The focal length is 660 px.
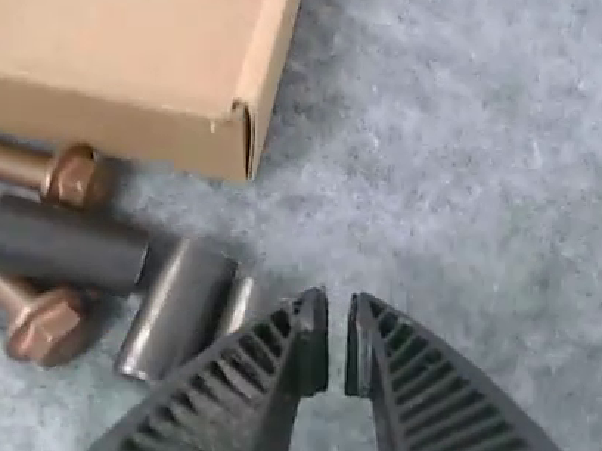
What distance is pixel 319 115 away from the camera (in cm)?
19.6

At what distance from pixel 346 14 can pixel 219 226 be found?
0.080m

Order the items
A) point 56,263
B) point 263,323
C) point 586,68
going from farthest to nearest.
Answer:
1. point 586,68
2. point 56,263
3. point 263,323

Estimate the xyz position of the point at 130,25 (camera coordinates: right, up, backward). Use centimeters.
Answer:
(-5.1, 6.0, -20.4)

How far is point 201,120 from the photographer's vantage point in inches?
5.91

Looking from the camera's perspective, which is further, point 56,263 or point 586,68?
point 586,68

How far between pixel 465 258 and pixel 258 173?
62mm

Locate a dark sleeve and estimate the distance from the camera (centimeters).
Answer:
(179, 307), 15.9 centimeters

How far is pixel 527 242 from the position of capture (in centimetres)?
18.1

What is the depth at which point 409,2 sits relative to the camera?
21.0 centimetres

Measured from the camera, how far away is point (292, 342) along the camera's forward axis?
0.115 m

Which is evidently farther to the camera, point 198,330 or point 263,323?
point 198,330

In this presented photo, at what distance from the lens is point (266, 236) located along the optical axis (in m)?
0.182

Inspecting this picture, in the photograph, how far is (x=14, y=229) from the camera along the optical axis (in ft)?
0.519

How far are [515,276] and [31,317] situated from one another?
0.119 meters

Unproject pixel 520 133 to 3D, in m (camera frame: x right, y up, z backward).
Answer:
(0.066, 0.028, -0.193)

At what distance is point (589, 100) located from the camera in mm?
196
